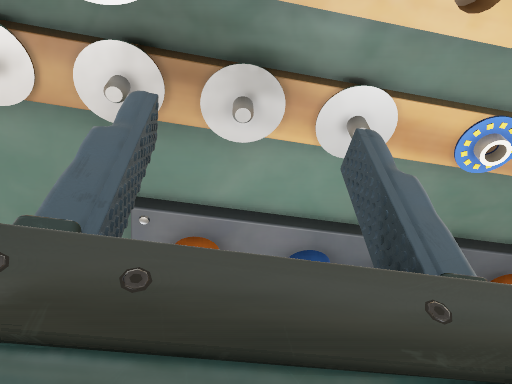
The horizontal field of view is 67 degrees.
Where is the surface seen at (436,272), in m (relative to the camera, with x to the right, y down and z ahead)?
(0.044, 0.019, 0.093)

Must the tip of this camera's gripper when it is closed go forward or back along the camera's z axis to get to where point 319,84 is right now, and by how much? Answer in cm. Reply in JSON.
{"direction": "forward", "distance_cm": 7.0}

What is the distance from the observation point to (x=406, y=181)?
0.12 metres

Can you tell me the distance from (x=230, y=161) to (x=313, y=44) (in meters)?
0.09

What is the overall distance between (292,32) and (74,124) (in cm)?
14.7

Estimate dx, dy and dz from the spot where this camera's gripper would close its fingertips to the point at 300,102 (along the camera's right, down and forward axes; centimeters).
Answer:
(2.6, -3.0, 7.6)

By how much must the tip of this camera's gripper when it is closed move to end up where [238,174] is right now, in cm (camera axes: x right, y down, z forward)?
(-1.2, 1.0, 12.2)

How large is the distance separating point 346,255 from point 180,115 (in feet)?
0.56

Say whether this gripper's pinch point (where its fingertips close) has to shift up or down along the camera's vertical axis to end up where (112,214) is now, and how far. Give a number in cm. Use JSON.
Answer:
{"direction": "down", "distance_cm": 2.8}

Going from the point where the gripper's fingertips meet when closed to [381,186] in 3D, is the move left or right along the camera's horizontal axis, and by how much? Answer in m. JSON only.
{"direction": "right", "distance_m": 0.040}

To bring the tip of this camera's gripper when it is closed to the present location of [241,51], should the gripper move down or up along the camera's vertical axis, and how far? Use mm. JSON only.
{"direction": "up", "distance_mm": 57}

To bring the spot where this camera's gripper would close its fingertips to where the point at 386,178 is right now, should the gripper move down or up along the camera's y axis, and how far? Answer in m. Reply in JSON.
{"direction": "down", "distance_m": 0.018}

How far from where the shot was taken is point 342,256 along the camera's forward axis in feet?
1.01

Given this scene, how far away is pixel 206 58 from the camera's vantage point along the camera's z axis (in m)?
0.22

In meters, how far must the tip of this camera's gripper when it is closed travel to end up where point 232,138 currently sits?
0.09

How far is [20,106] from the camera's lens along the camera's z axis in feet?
0.78

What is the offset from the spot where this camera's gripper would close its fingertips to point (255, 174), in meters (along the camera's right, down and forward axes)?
(0.000, 0.010, 0.122)

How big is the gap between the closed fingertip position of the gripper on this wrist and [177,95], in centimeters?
9.1

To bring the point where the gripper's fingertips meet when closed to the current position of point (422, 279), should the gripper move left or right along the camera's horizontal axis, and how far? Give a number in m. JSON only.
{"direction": "right", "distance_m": 0.031}

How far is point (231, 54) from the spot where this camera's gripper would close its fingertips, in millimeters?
90
